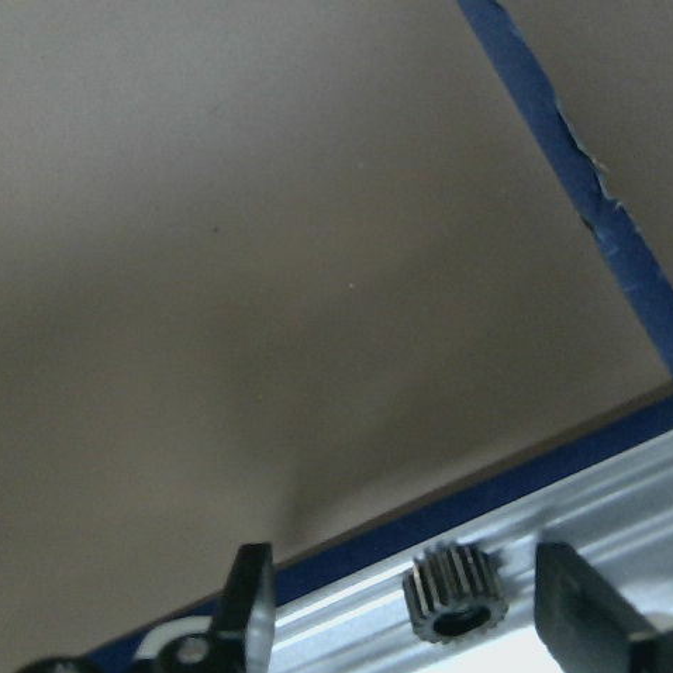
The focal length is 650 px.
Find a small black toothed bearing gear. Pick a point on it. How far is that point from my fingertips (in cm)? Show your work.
Where the fingertips would meet: pixel (403, 573), depth ≈ 16.0 cm
Small black toothed bearing gear: pixel (454, 585), depth ≈ 14.0 cm
Forward = object depth - fingertip depth = 14.0 - 16.0 = -2.0 cm
Right of the fingertips ≈ 0.9 cm
Down from the fingertips ≈ -0.5 cm
Distance = √(forward² + right² + down²) = √((-2.0)² + 0.9² + (-0.5)²) = 2.2 cm
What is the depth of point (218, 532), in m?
0.176
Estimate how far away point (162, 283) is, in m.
0.192
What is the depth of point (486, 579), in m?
0.141
